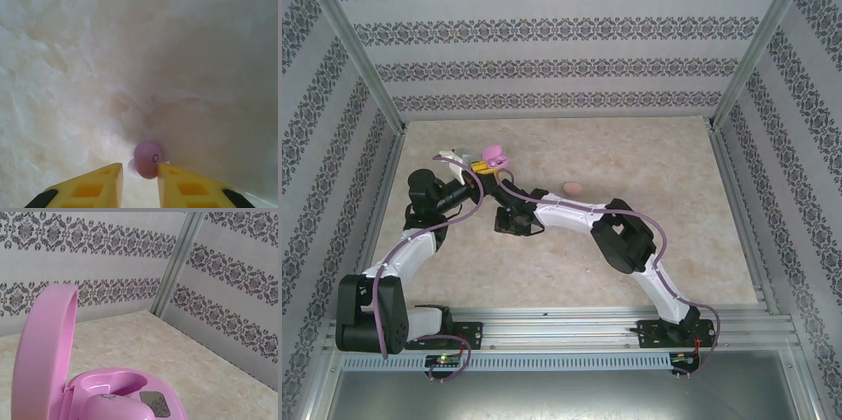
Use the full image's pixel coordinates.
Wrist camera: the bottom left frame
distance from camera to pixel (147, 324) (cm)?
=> 84cm.
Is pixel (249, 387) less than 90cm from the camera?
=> Yes
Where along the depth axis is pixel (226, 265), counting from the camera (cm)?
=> About 85cm from the camera.
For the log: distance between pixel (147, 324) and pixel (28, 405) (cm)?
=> Best guess: 78cm.
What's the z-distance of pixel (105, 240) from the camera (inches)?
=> 26in, roughly.
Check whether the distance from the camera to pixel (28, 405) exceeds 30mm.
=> Yes
